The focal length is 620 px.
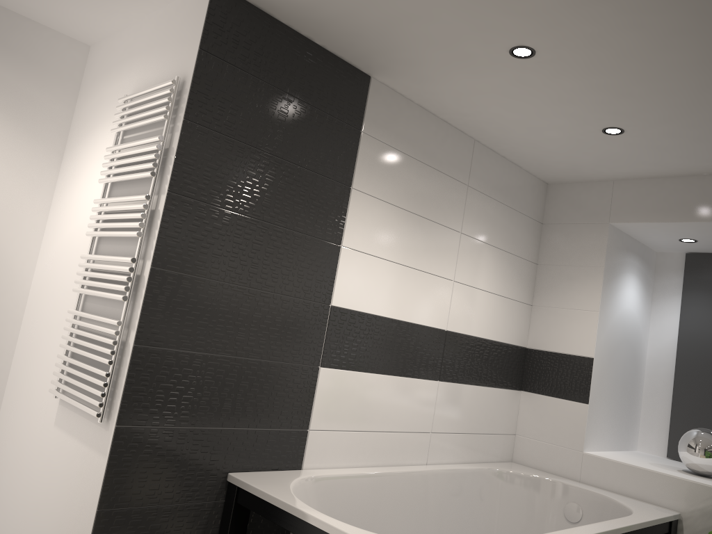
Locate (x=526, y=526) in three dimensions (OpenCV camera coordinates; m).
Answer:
(0.98, 1.60, 3.53)

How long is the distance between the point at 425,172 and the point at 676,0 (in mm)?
1497

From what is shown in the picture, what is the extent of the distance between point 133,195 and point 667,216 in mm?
2958

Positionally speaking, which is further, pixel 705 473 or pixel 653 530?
pixel 705 473

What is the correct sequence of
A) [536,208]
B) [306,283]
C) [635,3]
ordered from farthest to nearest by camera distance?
[536,208] → [306,283] → [635,3]

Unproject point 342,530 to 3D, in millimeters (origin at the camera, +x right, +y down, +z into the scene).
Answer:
(-43, 903, 1964)

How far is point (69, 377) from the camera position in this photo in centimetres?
236

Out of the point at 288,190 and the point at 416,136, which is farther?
the point at 416,136

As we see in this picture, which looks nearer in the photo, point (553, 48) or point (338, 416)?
point (553, 48)

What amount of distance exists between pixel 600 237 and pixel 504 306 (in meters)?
0.74

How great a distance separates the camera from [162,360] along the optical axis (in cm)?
224

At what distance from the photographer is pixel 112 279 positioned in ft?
7.48

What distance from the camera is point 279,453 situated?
8.60ft

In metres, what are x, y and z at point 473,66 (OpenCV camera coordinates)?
(0.52, -0.79, 2.70)

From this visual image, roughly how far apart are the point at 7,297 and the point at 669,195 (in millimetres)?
3623

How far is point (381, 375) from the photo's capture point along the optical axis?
10.0 ft

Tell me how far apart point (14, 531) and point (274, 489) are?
1137 millimetres

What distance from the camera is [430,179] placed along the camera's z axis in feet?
10.9

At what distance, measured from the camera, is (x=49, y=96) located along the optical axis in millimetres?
3071

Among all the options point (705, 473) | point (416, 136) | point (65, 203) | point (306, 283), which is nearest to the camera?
point (306, 283)

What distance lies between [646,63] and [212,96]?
170 centimetres

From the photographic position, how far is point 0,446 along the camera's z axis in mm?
2832

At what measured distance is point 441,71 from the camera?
2802 millimetres
